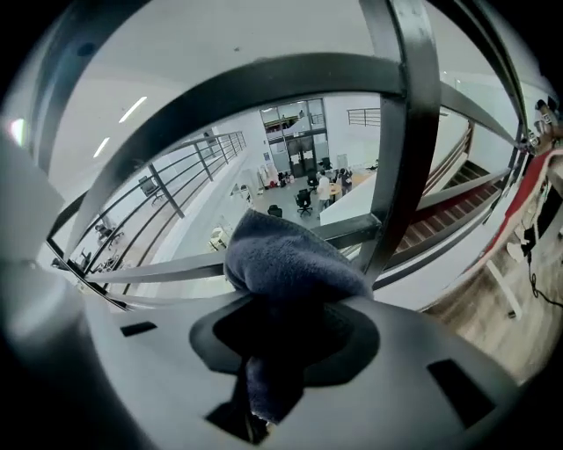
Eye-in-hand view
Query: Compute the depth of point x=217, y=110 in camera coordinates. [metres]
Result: The depth of point x=217, y=110 is 0.076 metres.
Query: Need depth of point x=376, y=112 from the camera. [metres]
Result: The distance between the lens and point x=376, y=112 is 3.935 metres.
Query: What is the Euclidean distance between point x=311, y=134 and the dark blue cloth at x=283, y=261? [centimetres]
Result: The distance of point x=311, y=134 from the dark blue cloth at x=283, y=261 is about 858.5 centimetres.
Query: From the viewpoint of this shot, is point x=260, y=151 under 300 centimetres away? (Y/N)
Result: N
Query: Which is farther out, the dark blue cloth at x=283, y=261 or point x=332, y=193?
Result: Of the dark blue cloth at x=283, y=261 and point x=332, y=193, the one farther from the camera is point x=332, y=193.
